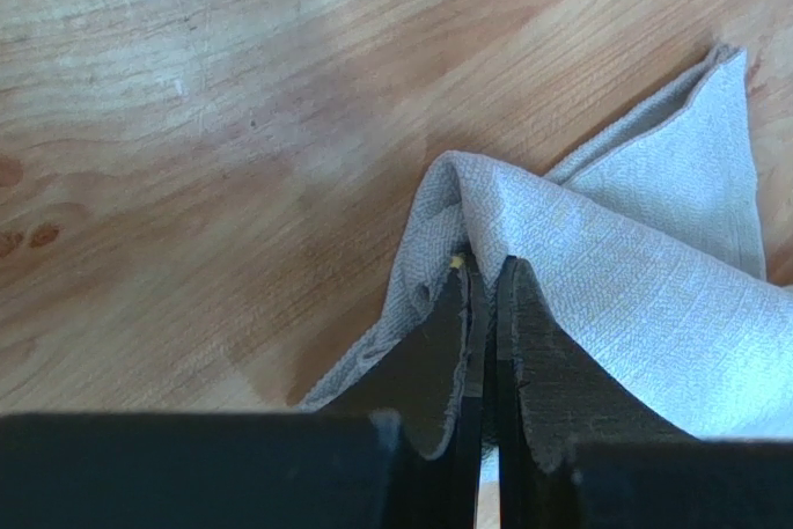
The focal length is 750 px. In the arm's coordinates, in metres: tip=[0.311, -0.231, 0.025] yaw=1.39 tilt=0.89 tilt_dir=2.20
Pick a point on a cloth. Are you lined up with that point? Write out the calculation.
Cloth: pixel (761, 361)
Going straight down, the gripper lands at: (435, 250)
Gap right in the image ~ 0.072 m
Gap up in the image ~ -0.036 m
Image right, in the arm's axes = (cos(yaw), sin(yaw)) = (cos(1.39), sin(1.39)) = (0.180, 0.984)
Image up, in the arm's axes = (-sin(yaw), cos(yaw)) = (-0.984, 0.180)
Move = gap right * image right + gap up * image up = 0.072 * (0.180, 0.984) + (-0.036) * (-0.984, 0.180) = (0.048, 0.064) m
Target = tip + move = (0.311, -0.231) + (0.048, 0.064) = (0.359, -0.167) m
Distance to move = sqrt(0.048**2 + 0.064**2) = 0.080 m
Lined up (within 0.02 m)? 0.080 >= 0.02, so no
